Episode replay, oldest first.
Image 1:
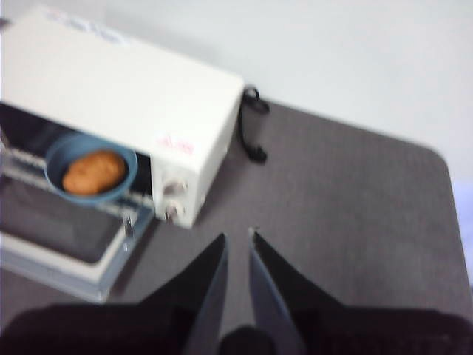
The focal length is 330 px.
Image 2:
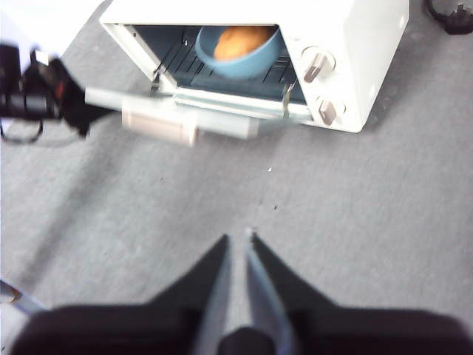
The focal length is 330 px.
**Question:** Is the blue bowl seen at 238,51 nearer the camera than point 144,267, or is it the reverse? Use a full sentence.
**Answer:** Between the blue bowl seen at 238,51 and point 144,267, the one that comes first in depth is the blue bowl seen at 238,51.

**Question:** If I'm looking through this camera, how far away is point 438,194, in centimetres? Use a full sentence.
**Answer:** The depth of point 438,194 is 38.7 centimeters.

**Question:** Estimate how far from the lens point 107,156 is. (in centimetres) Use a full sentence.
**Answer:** Looking through the camera, point 107,156 is about 64.8 centimeters away.

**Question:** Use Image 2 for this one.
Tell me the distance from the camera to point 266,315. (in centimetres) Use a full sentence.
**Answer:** The range from the camera to point 266,315 is 8.8 centimeters.

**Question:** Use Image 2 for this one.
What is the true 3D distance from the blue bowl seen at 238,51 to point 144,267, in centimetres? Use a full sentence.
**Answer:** In the real scene, the blue bowl seen at 238,51 and point 144,267 are separated by 33.2 centimeters, point to point.

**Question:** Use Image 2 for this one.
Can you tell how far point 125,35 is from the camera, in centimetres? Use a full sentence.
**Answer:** The distance from the camera to point 125,35 is 47.2 centimeters.

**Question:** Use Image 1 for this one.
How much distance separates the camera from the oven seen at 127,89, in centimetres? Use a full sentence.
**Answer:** Relative to the camera, the oven seen at 127,89 sits at a depth of 47.0 centimeters.

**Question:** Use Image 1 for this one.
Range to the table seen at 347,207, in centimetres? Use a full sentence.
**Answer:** The table seen at 347,207 is at a depth of 69.0 centimeters.

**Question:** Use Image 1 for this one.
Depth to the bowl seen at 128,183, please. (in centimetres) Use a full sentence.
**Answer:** The bowl seen at 128,183 is at a depth of 46.4 centimeters.

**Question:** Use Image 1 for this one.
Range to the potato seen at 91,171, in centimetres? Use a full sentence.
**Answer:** As far as I can tell, the potato seen at 91,171 is 46.1 centimeters from the camera.

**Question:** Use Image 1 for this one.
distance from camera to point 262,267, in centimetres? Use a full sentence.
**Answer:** The z-distance from the camera to point 262,267 is 10.2 centimeters.

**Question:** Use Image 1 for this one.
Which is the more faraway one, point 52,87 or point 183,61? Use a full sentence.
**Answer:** Of the pair point 52,87 and point 183,61, the one farther out is point 183,61.

